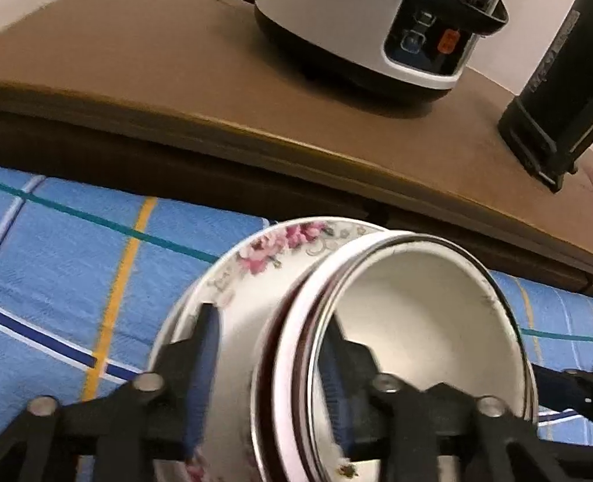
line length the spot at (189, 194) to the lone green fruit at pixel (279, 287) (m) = Lone green fruit not found
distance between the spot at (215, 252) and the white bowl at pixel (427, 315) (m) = 0.121
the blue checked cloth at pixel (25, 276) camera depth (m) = 0.150
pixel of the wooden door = Can't see any wooden door
